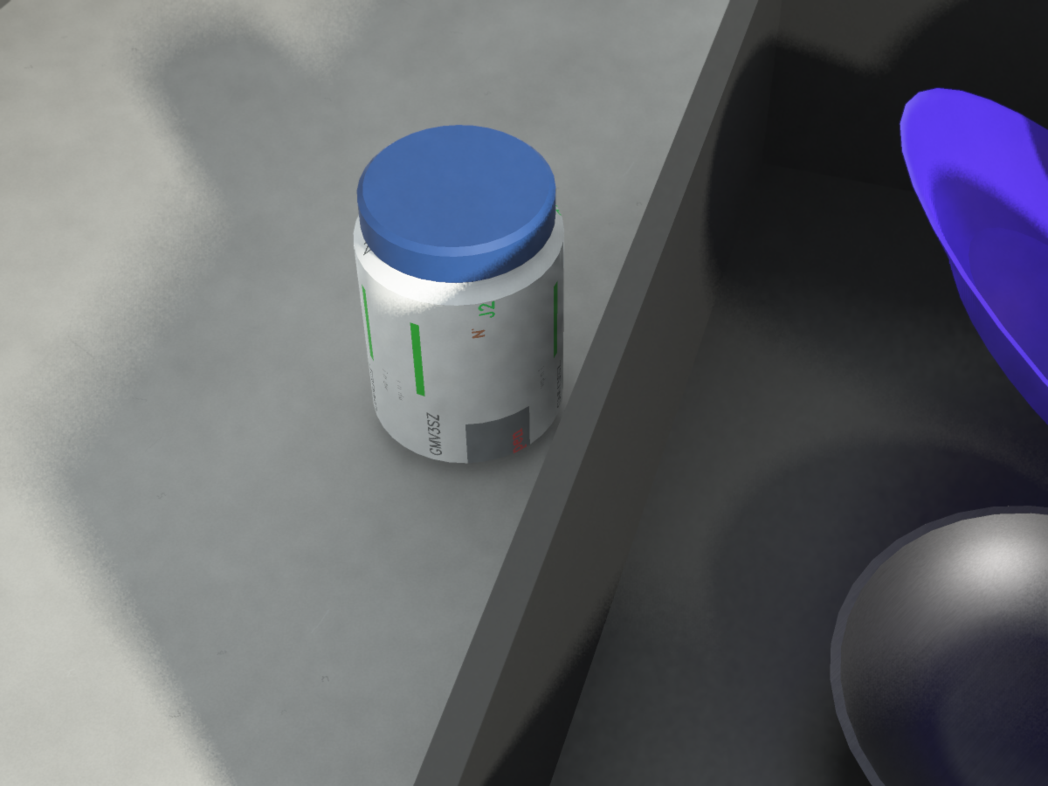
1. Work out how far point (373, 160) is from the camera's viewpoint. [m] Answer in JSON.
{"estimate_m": 0.514}
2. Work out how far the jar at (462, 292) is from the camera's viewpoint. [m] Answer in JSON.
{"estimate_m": 0.497}
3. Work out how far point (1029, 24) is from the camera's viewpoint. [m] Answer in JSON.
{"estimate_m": 0.581}
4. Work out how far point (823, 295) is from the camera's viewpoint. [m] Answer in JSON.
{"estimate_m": 0.611}
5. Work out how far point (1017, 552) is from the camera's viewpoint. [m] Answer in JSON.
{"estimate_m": 0.505}
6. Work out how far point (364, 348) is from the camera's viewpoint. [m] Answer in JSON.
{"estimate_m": 0.600}
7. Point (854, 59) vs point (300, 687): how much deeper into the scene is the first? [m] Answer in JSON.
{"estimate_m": 0.112}
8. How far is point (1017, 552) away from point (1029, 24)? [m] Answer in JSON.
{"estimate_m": 0.200}
